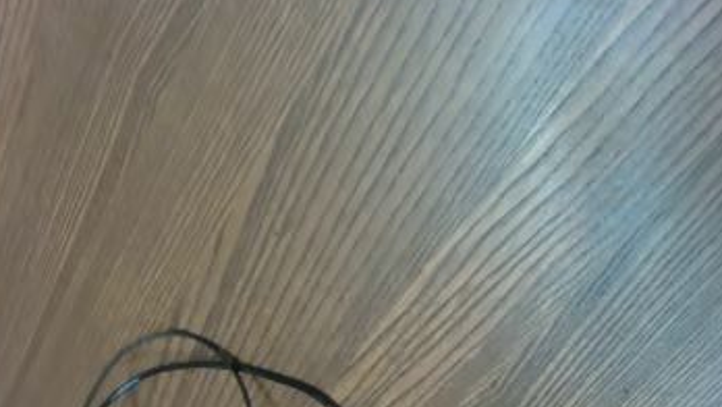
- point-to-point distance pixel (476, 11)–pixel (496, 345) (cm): 18.3
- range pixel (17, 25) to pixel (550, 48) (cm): 36.3
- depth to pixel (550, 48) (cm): 33.6
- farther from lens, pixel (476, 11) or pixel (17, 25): pixel (17, 25)
